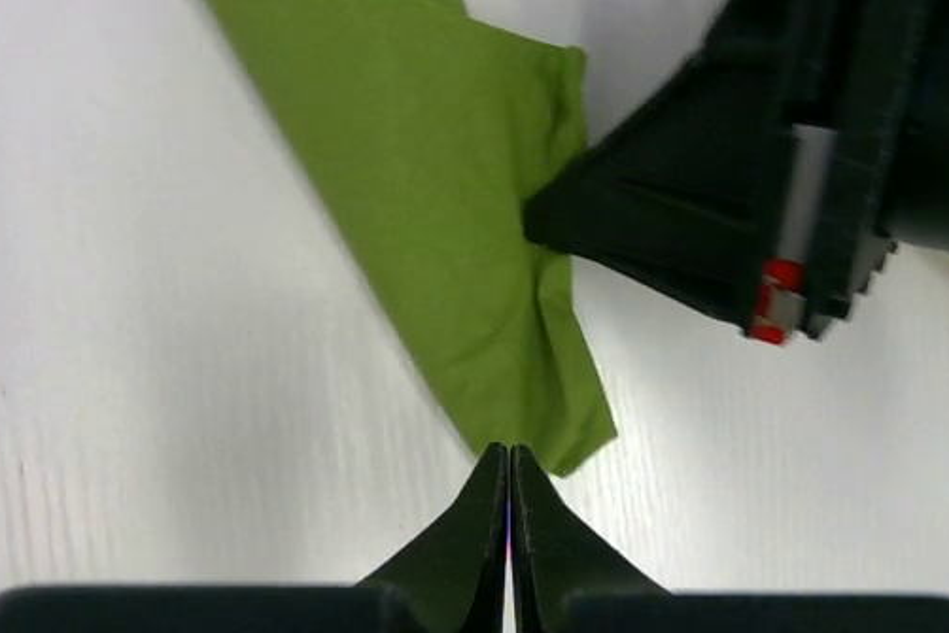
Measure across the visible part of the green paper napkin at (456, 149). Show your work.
True span ≈ 8.5 cm
Edges: (335, 219), (580, 78)
Apparent span = sqrt((580 - 335)^2 + (219 - 78)^2) = 283 px
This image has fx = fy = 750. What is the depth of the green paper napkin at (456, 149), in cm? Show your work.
Distance from the camera = focal length * true span / apparent span = 750 * 8.5 / 283 = 22.5 cm
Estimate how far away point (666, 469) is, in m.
0.25
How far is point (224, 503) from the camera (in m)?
0.22
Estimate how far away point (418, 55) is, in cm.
21.5
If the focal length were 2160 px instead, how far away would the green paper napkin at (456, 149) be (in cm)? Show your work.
Distance from the camera = focal length * true span / apparent span = 2160 * 8.5 / 283 = 64.9 cm
